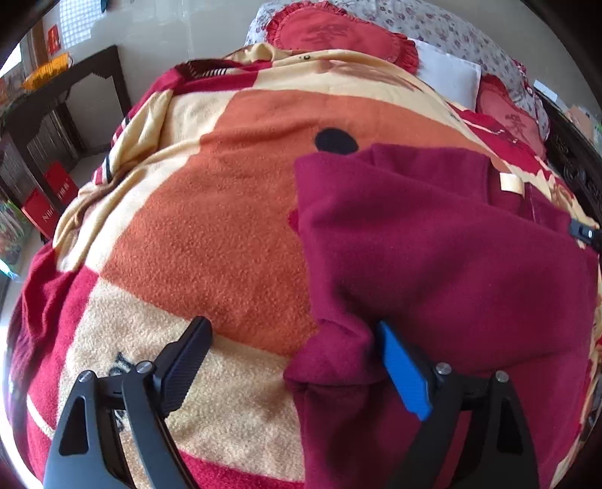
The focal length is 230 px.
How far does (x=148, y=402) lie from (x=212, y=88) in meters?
0.306

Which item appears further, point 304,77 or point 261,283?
point 304,77

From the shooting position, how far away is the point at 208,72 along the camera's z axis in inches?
10.65

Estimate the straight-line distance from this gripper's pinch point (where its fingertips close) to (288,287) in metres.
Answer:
0.017

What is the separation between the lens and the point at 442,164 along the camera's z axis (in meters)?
0.145

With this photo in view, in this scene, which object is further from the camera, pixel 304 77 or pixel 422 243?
pixel 304 77

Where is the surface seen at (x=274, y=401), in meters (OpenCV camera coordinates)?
(-0.009, 0.075, 0.102)

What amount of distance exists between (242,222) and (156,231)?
5.8 cm

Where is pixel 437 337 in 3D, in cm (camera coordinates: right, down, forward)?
(8.2, 4.5, 10.5)

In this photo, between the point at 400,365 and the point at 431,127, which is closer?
the point at 400,365

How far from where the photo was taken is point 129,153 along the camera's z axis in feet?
0.567

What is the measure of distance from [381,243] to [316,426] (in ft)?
0.319

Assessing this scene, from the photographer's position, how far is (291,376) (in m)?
0.100

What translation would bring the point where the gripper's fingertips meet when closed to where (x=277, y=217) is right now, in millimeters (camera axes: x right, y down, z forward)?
(-9, -60, 19)

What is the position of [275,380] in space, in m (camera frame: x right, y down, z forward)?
(-0.008, 0.064, 0.107)

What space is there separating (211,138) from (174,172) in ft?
0.143

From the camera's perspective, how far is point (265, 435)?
0.094 meters

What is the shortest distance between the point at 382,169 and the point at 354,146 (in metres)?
0.041

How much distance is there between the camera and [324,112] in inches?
7.00

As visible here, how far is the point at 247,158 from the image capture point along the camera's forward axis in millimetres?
166

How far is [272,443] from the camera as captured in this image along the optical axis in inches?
3.60

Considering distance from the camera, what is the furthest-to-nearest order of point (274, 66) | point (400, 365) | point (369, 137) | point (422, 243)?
point (274, 66), point (369, 137), point (422, 243), point (400, 365)

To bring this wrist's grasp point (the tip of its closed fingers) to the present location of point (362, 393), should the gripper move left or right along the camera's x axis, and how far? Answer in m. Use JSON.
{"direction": "right", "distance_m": 0.035}

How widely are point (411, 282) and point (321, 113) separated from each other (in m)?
0.162

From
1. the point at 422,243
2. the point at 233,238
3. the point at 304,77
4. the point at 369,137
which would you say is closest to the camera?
the point at 422,243

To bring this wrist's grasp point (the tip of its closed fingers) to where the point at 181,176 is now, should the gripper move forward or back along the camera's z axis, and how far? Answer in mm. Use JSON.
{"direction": "forward", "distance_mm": 26}

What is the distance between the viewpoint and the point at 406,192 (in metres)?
0.128
